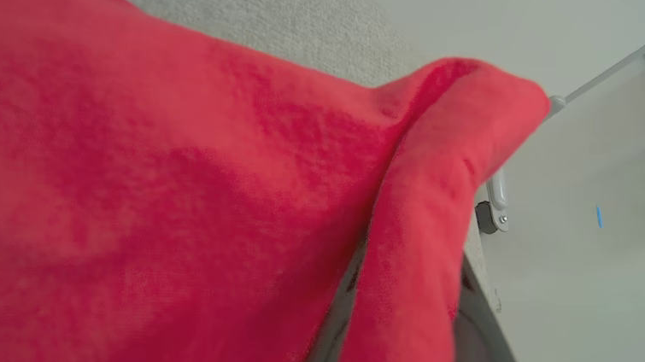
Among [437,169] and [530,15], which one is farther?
[530,15]

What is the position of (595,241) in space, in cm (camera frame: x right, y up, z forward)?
(86.1, -19.1, 121.3)

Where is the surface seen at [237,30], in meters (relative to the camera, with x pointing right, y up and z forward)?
(-0.034, 0.062, 0.181)

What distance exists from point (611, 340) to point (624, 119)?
1236 mm

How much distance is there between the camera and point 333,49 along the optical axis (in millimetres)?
217

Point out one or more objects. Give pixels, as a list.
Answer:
- garment [102,228]

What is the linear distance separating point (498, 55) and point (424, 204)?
658 millimetres

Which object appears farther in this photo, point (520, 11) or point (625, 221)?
point (625, 221)

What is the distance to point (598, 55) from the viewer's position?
0.630 meters

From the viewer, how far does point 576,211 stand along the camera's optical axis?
3.997ft

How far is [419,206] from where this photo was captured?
80 mm

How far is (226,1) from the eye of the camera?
18.6 cm

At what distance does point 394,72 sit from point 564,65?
564mm

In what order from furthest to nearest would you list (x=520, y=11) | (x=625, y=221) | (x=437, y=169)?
(x=625, y=221), (x=520, y=11), (x=437, y=169)

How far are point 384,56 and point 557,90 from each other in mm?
606

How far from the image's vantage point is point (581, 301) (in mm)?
1045

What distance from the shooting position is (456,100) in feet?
0.334

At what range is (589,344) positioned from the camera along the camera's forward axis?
98.2 centimetres
